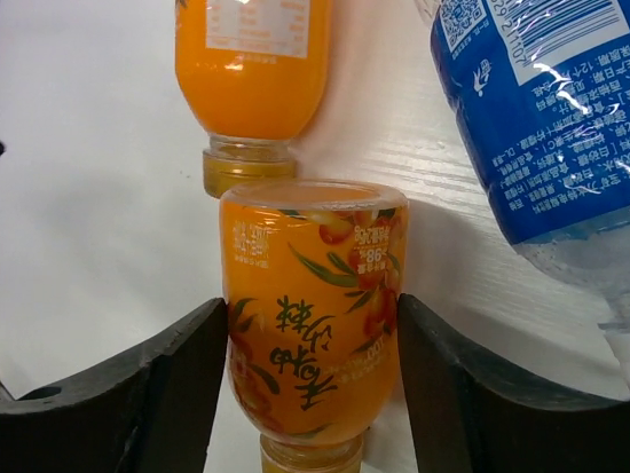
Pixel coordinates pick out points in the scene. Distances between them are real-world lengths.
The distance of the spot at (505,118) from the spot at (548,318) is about 7.8 centimeters.
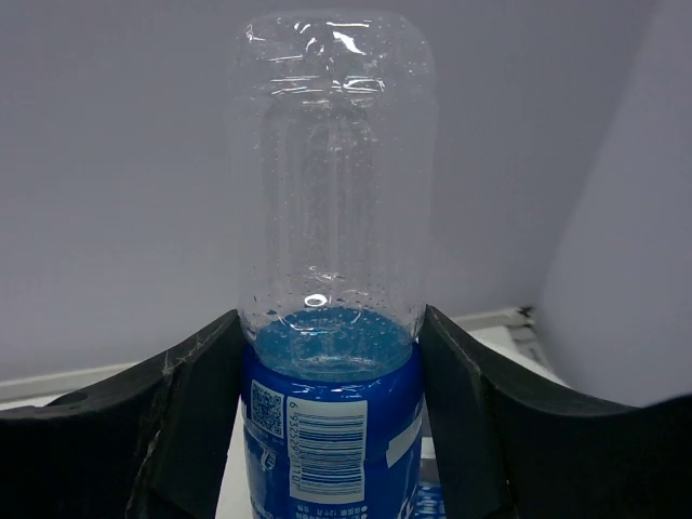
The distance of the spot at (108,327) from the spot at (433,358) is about 61.7 centimeters.
